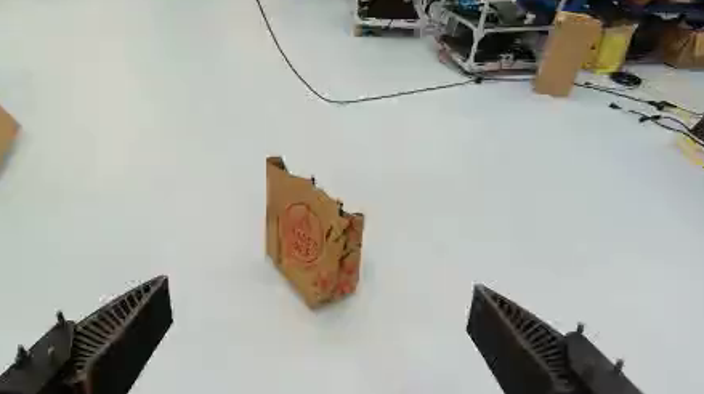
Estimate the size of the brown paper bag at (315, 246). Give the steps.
Actual size ≈ 36.7 cm
Endpoints: (315, 184), (315, 306)
Size in pixels = 306 - 184 = 122 px
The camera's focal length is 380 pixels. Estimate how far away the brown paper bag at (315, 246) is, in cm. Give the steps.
Depth = focal length × actual size / size in pixels = 380 × 36.7 / 122 = 114.3 cm
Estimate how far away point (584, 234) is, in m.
1.464
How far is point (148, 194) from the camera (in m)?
1.602
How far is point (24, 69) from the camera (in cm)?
254.7
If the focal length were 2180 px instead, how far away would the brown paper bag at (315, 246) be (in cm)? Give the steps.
Depth = focal length × actual size / size in pixels = 2180 × 36.7 / 122 = 655.8 cm
